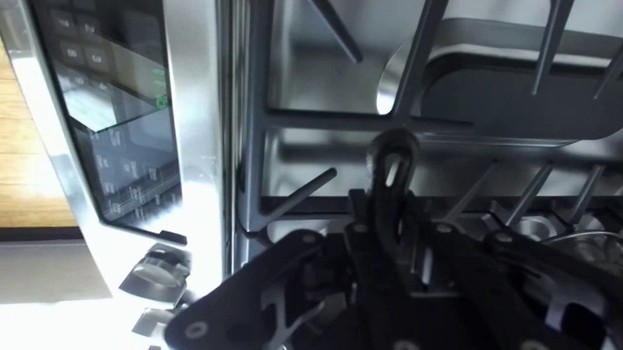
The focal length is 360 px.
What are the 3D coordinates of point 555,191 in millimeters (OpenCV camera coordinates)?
(251, 15, 373)

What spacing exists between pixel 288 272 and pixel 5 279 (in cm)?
169.8

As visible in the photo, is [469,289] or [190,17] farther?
[190,17]

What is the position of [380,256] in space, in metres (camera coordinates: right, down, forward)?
(0.019, 0.023, 0.103)

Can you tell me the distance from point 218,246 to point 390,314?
0.846 ft

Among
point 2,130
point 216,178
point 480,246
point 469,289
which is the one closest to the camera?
point 469,289

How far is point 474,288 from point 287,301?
0.172ft

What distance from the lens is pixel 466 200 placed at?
1.072 ft

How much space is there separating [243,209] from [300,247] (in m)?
0.174

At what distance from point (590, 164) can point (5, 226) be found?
1877 millimetres

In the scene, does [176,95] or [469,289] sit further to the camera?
[176,95]

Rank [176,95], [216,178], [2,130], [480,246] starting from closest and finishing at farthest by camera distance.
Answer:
1. [480,246]
2. [176,95]
3. [216,178]
4. [2,130]

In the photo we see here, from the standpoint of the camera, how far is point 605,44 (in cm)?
28.4

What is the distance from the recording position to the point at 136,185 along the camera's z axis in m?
0.291

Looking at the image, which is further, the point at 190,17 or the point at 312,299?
the point at 190,17

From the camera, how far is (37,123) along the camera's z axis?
258 mm

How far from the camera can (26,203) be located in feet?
4.558

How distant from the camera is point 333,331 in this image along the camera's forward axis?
8.4 centimetres

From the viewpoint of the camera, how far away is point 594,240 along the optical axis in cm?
36.5

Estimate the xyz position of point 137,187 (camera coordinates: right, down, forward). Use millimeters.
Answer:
(-144, 9, 291)

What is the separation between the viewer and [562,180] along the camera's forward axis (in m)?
0.367

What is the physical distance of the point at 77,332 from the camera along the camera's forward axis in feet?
4.050

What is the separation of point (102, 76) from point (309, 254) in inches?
8.08
